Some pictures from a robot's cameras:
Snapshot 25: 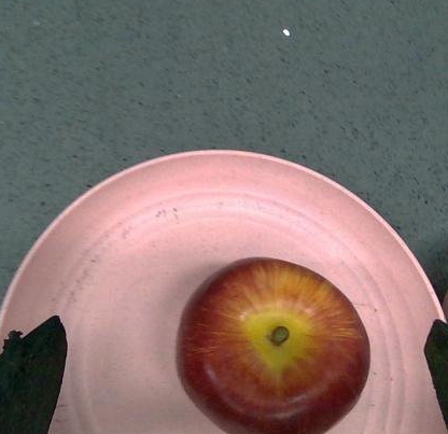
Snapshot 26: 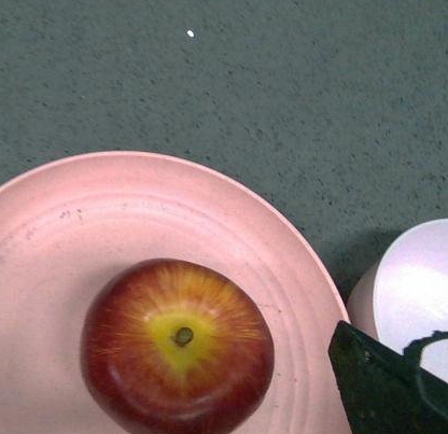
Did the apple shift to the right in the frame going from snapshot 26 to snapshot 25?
yes
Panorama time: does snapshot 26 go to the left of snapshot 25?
no
